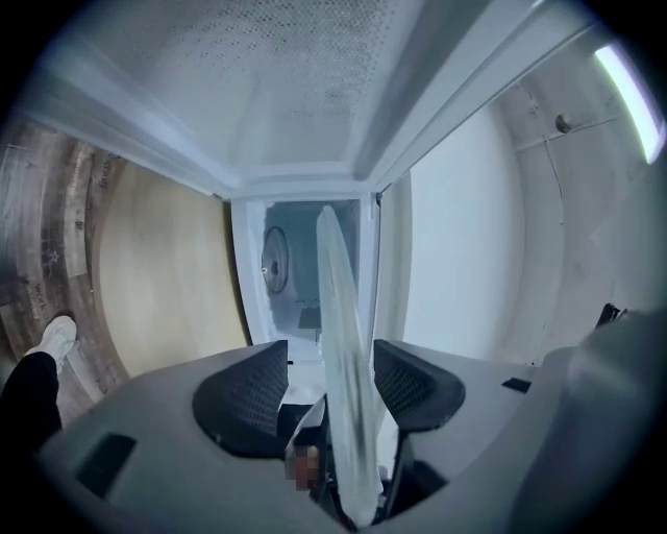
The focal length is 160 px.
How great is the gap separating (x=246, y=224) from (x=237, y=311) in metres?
0.163

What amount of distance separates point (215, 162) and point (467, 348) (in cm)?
194.5

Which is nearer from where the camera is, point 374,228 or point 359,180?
point 359,180

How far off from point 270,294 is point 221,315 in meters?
0.149

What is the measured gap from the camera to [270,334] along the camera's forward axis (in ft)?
1.051

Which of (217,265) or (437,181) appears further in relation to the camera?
(437,181)

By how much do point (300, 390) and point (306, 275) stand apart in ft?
1.084

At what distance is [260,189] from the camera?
183 mm

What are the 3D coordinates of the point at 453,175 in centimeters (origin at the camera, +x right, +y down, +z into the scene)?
(86.9, -64.7, 88.0)

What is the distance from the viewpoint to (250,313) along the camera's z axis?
26.3cm

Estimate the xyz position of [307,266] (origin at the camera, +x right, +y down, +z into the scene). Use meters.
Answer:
(-0.083, 0.004, 0.507)

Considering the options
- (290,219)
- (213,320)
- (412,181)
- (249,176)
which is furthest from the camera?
(412,181)

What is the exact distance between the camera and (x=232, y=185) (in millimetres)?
160

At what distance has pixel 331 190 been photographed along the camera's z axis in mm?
202

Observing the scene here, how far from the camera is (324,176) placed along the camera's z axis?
16.8cm

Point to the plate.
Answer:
[339, 313]

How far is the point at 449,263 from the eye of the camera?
973mm

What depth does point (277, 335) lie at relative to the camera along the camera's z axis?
331 mm
